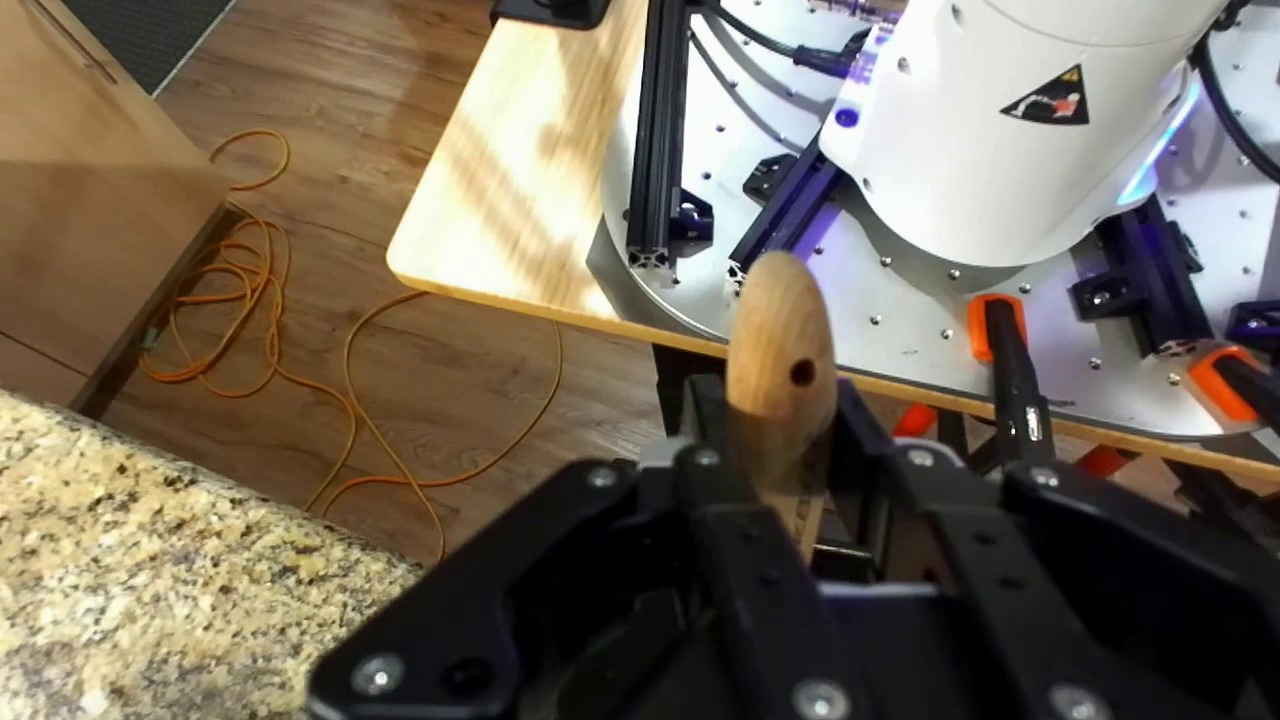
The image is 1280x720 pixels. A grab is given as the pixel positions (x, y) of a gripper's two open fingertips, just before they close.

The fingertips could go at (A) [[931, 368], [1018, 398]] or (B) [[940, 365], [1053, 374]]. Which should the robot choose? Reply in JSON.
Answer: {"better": "B", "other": "finger_hits_object"}

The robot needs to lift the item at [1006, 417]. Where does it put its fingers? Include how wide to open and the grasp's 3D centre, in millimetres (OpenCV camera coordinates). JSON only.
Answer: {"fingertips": [[960, 389], [1046, 390]], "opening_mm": 44, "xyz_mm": [195, 15, 398]}

